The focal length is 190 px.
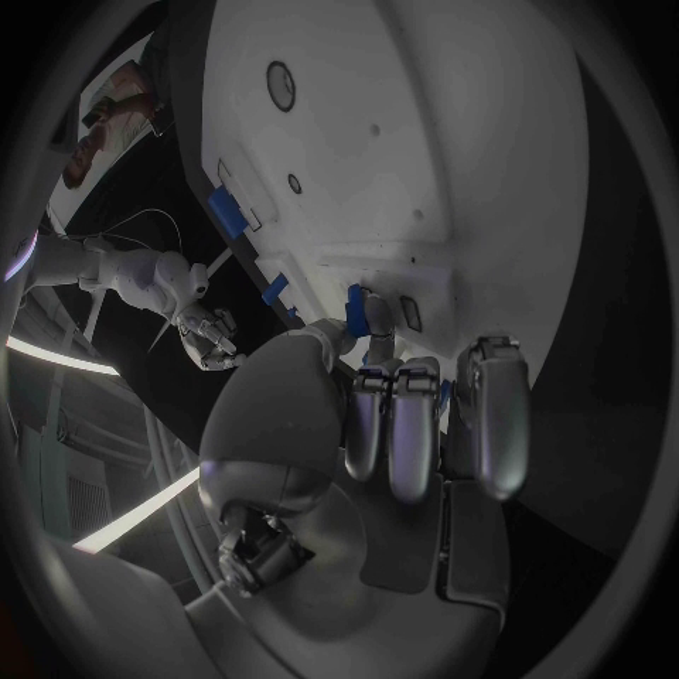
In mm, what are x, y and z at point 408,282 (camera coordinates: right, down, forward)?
(35, -25, 97)

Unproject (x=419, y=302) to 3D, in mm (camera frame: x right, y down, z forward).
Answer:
(42, -17, 100)

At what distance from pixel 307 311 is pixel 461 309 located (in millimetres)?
212

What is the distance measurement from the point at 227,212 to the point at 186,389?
1055 millimetres

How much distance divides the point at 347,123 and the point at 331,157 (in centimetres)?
1.9

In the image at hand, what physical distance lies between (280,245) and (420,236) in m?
0.187

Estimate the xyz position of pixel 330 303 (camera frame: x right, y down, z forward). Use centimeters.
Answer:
(-1.5, -3.5, 22.4)

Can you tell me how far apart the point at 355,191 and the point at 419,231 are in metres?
0.034

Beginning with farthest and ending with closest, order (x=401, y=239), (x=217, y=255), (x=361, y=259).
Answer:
1. (x=217, y=255)
2. (x=361, y=259)
3. (x=401, y=239)

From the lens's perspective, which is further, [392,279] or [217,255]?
[217,255]

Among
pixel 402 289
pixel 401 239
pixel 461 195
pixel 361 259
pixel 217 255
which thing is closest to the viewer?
pixel 461 195

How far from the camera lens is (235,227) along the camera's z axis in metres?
0.215

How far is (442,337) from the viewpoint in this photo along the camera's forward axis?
10.4 cm

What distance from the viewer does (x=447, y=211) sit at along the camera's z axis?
0.062 meters

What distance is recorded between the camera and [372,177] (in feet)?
0.227

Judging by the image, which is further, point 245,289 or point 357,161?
point 245,289

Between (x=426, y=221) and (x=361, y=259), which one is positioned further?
(x=361, y=259)

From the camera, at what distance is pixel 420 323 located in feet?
0.366

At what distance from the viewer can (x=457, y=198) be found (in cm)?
5.8

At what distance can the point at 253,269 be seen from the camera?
0.480 meters

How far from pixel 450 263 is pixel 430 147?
1.75 inches

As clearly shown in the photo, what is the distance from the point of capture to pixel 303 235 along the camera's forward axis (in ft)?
0.536

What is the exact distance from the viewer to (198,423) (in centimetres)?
92.4
